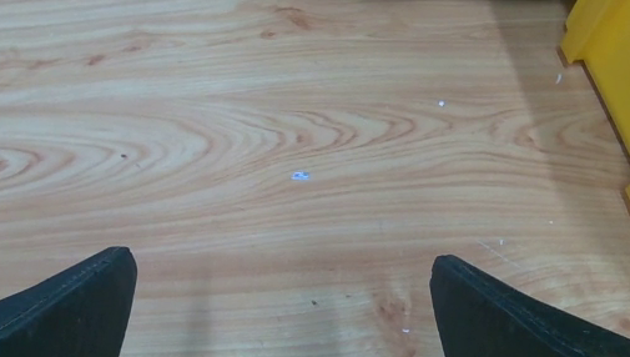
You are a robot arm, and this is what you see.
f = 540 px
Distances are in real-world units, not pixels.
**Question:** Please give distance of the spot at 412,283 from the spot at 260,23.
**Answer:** 16.9 centimeters

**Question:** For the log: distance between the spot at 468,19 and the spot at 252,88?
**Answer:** 12.8 centimeters

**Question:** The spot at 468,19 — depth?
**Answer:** 30.8 centimeters

